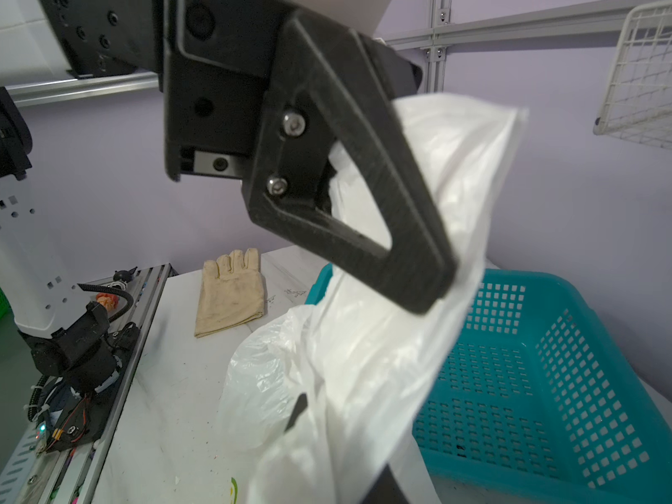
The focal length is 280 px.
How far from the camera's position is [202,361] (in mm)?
478

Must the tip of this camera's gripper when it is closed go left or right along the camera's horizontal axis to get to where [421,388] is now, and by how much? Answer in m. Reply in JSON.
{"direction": "right", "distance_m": 0.025}

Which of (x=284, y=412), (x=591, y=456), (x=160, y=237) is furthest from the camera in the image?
(x=160, y=237)

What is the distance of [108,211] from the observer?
62.5 centimetres

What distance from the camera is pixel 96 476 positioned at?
357 mm

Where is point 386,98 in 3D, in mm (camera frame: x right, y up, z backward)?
(13, 38, -75)

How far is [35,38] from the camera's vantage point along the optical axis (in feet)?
0.530

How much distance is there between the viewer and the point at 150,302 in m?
0.612

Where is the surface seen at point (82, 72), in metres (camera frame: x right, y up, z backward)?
(-0.158, 0.104, -0.167)

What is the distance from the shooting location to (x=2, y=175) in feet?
0.897

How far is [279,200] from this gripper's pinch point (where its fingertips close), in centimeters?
6.7

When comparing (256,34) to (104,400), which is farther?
(104,400)

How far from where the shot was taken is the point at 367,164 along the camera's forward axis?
6.8 centimetres

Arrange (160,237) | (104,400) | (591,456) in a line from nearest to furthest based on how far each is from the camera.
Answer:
(591,456) → (104,400) → (160,237)

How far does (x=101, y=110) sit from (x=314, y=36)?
67.7 cm

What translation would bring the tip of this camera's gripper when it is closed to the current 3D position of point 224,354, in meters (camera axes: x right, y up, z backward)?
(-0.189, -0.117, -0.391)

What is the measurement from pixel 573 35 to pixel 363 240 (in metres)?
0.522

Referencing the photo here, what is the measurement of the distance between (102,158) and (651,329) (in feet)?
3.154

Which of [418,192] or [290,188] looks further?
[290,188]

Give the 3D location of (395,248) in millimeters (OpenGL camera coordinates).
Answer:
(14, 1, -66)

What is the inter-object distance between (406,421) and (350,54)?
0.089 meters

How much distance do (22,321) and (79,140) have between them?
378 millimetres

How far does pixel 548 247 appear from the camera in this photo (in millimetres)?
501

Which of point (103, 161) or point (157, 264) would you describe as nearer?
point (103, 161)

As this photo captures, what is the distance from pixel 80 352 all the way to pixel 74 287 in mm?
93

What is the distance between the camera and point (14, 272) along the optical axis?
30.6 centimetres

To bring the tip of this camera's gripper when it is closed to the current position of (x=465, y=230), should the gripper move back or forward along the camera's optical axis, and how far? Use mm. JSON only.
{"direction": "back", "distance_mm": 36}
